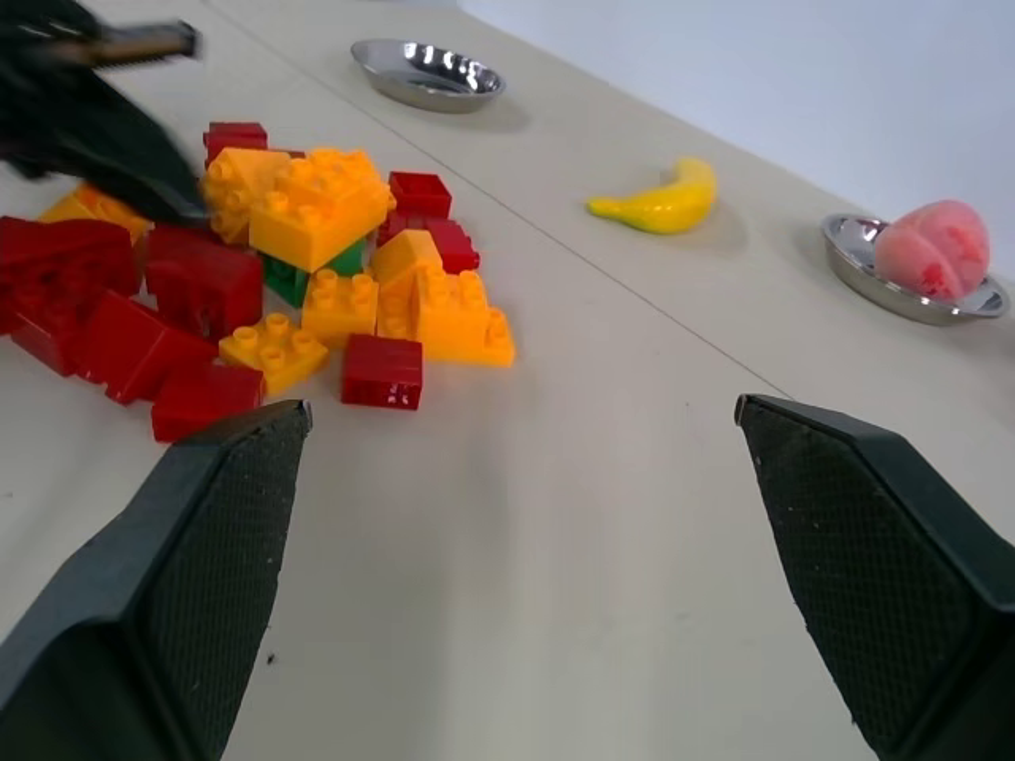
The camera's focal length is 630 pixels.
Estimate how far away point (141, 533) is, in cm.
6.2
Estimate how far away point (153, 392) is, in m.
0.224
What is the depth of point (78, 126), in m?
0.215
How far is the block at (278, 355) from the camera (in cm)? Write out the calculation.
True size ~ 3.1 cm
Edge pixels: (242, 327), (306, 376)
Size in the image = sqrt((306 - 242)**2 + (376 - 327)**2) = 81 px
Distance from the camera = focal length * true size / size in the image = 630 * 3.1 / 81 = 24.1 cm
